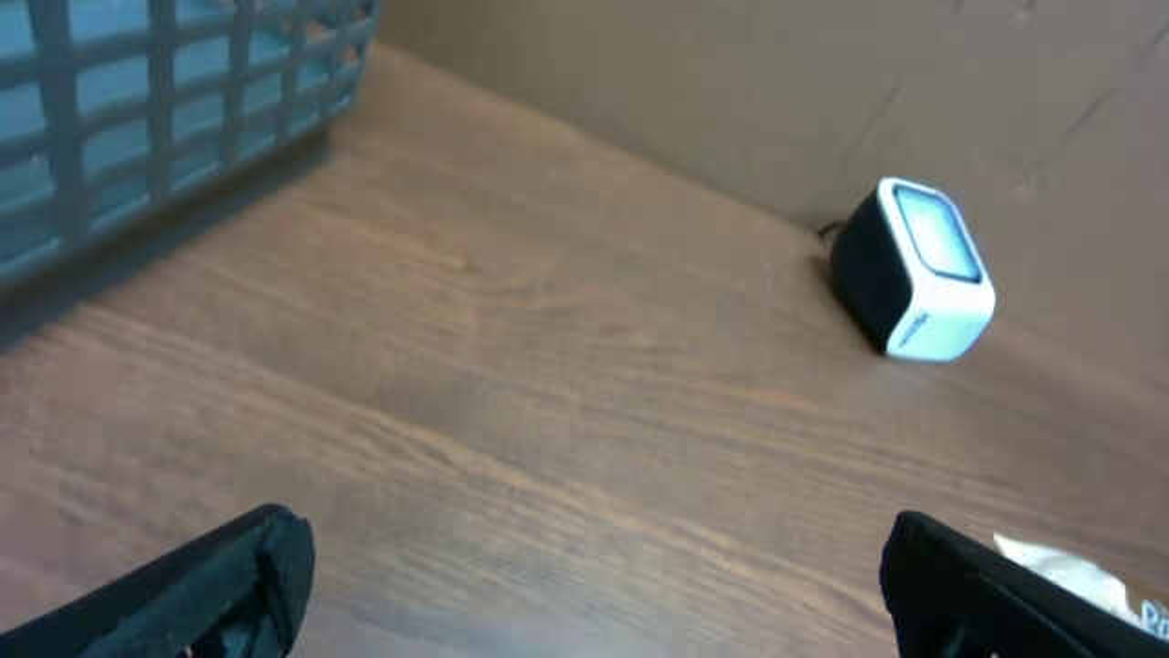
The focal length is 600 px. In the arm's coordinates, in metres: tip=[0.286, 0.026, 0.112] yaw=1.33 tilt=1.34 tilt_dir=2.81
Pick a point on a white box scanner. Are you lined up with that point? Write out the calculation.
White box scanner: pixel (914, 271)
Where the gripper would land if lowered vertically: below the image
Error right in the image ≈ 0.269 m
Error up in the image ≈ 0.296 m
Image right, in the arm's axes = (cos(yaw), sin(yaw)) = (cos(1.33), sin(1.33)) = (0.238, 0.971)
Image up, in the arm's axes = (-sin(yaw), cos(yaw)) = (-0.971, 0.238)
Move = error right * image right + error up * image up = 0.269 * (0.238, 0.971) + 0.296 * (-0.971, 0.238) = (-0.223, 0.332) m
Goal = tip + move = (0.286, 0.026) + (-0.223, 0.332) = (0.063, 0.358) m
Length of the move = sqrt((-0.223)^2 + 0.332^2) = 0.400 m
Lined up (within 0.02 m)? 0.400 >= 0.02, so no
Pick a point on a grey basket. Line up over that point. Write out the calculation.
Grey basket: pixel (167, 92)
Where the gripper would land if lowered vertically: below the image
Error right in the image ≈ -0.141 m
Error up in the image ≈ 0.156 m
Image right, in the arm's axes = (cos(yaw), sin(yaw)) = (cos(1.33), sin(1.33)) = (0.238, 0.971)
Image up, in the arm's axes = (-sin(yaw), cos(yaw)) = (-0.971, 0.238)
Move = error right * image right + error up * image up = -0.141 * (0.238, 0.971) + 0.156 * (-0.971, 0.238) = (-0.185, -0.100) m
Goal = tip + move = (0.286, 0.026) + (-0.185, -0.100) = (0.101, -0.074) m
Length of the move = sqrt((-0.185)^2 + (-0.100)^2) = 0.210 m
Already lined up (within 0.02 m)? 0.210 >= 0.02, so no
